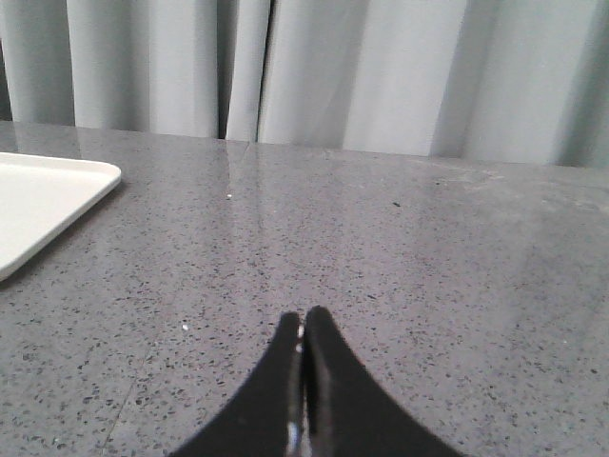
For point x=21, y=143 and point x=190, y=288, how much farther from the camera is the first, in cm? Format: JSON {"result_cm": 24.0}
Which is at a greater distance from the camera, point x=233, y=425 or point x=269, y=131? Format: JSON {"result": "point x=269, y=131"}
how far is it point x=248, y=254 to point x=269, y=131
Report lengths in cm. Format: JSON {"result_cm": 31.8}
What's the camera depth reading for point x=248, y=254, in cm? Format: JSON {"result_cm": 34.3}
